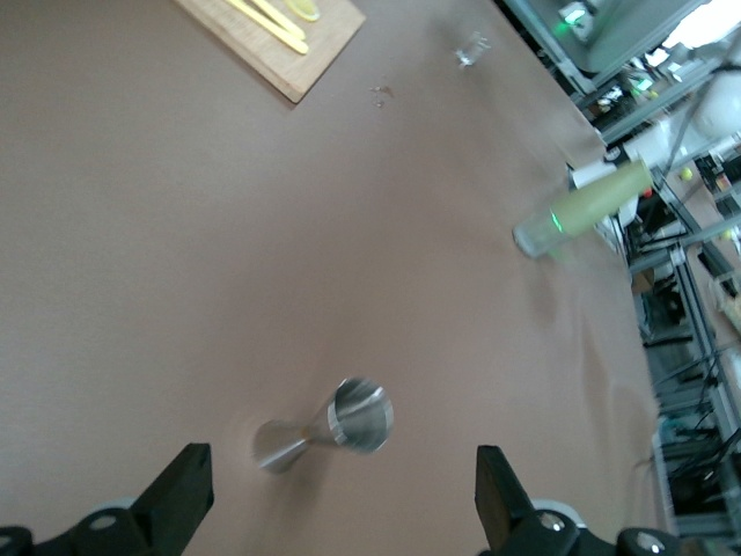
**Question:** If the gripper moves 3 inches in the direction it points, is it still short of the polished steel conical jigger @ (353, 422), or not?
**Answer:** yes

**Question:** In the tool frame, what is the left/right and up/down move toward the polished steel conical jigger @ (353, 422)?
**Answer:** left: 0.1 inches, down: 1.6 inches

